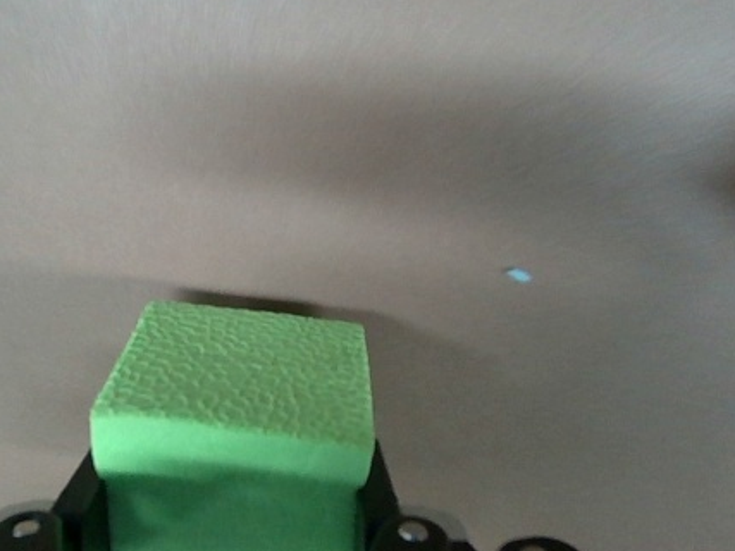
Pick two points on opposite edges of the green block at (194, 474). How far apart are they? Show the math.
True size ≈ 5.5 cm
Opposite edges: (100, 474), (367, 474)
Apparent size = 367 - 100 = 267 px
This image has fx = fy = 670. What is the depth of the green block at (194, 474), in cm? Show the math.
Depth = focal length · true size / apparent size = 670 · 5.5 / 267 = 13.8 cm
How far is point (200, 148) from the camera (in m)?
0.189
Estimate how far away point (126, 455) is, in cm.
13.7
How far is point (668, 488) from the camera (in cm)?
21.0
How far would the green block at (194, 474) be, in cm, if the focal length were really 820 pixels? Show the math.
Depth = focal length · true size / apparent size = 820 · 5.5 / 267 = 16.9 cm
